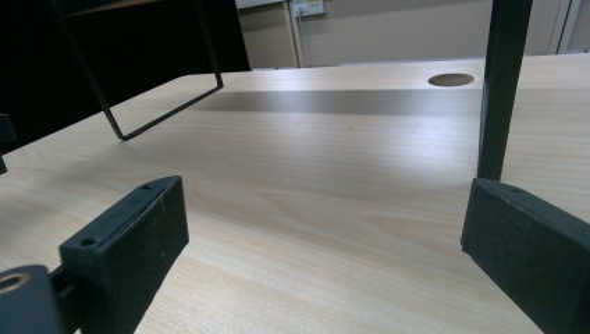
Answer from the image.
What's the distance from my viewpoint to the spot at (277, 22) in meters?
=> That's 1.66 m.
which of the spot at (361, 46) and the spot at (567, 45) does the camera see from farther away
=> The more distant is the spot at (361, 46).
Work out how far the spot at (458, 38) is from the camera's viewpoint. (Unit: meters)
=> Around 1.30 m.
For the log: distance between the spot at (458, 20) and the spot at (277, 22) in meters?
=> Somewhere around 0.90 m.
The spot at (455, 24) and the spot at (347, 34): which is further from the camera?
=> The spot at (347, 34) is farther.
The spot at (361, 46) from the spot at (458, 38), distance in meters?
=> I get 0.44 m.
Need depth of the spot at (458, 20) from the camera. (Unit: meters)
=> About 1.27 m.
